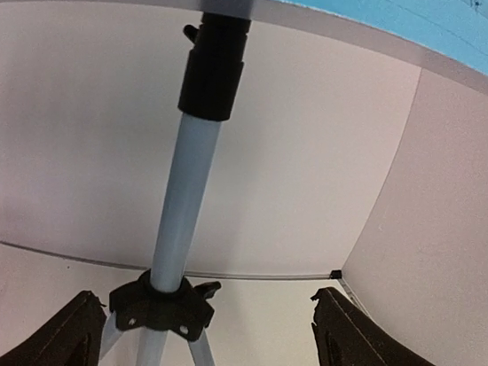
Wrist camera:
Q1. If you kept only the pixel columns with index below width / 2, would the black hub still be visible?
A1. yes

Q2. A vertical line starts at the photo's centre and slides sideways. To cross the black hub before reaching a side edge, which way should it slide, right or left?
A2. left

